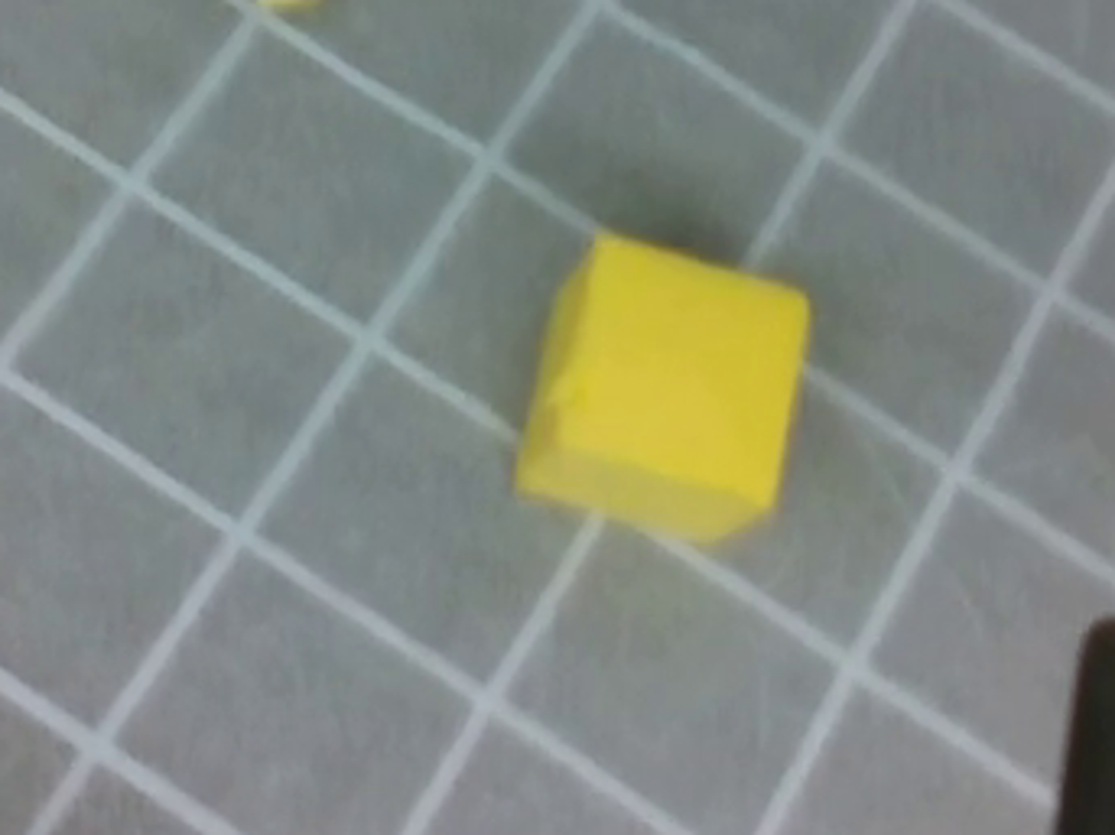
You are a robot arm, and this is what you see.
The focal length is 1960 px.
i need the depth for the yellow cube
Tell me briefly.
Along the camera's viewing axis, the yellow cube is 12.1 in out.
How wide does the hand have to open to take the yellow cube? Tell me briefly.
In reality, the yellow cube is 1.6 in wide.
